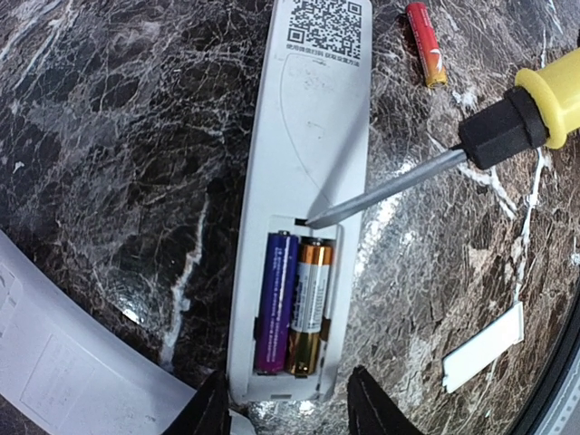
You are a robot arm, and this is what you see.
nearer the camera? the spot at pixel (80, 276) or the spot at pixel (449, 205)
=> The spot at pixel (80, 276) is closer to the camera.
How far into the scene is the spot at pixel (430, 228), counting from the camera? [cm]
=> Roughly 12.2 cm.
How far does the spot at pixel (515, 406) lie from the point of view of this shot? [cm]
=> Approximately 14.3 cm.
